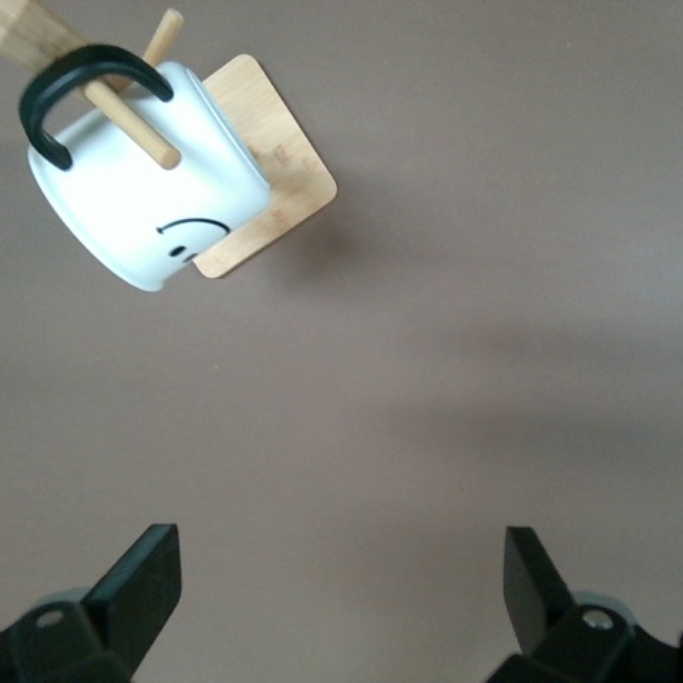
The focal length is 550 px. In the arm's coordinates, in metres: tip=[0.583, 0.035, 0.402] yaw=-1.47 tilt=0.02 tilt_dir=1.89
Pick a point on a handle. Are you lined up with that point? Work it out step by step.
Handle: at (90, 63)
Going straight down, the gripper lands at: (376, 371)
Offset right in the picture ≈ -0.103 m
Offset up in the picture ≈ 0.173 m
Picture right, in the arm's axes = (cos(yaw), sin(yaw)) = (cos(-1.47), sin(-1.47)) = (0.101, -0.995)
Picture up, in the arm's axes = (-sin(yaw), cos(yaw)) = (0.995, 0.101)
Move = offset right · picture right + offset up · picture up = -0.103 · (0.101, -0.995) + 0.173 · (0.995, 0.101) = (0.162, 0.120) m
New position = tip + move = (0.583, 0.035) + (0.162, 0.120) = (0.745, 0.155) m
Length of the move = √(0.162² + 0.120²) = 0.202 m
Lined up (within 0.02 m)? 0.202 ≥ 0.02, so no
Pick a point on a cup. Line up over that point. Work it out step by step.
Cup: at (143, 216)
Going straight down, the gripper lands at: (376, 371)
Offset right in the picture ≈ -0.100 m
Offset up in the picture ≈ 0.117 m
Picture right, in the arm's axes = (cos(yaw), sin(yaw)) = (cos(-1.47), sin(-1.47)) = (0.101, -0.995)
Picture up, in the arm's axes = (-sin(yaw), cos(yaw)) = (0.995, 0.101)
Move = offset right · picture right + offset up · picture up = -0.100 · (0.101, -0.995) + 0.117 · (0.995, 0.101) = (0.106, 0.111) m
New position = tip + move = (0.583, 0.035) + (0.106, 0.111) = (0.689, 0.146) m
Length of the move = √(0.106² + 0.111²) = 0.153 m
Lined up to begin with (within 0.02 m)? 0.153 ≥ 0.02, so no
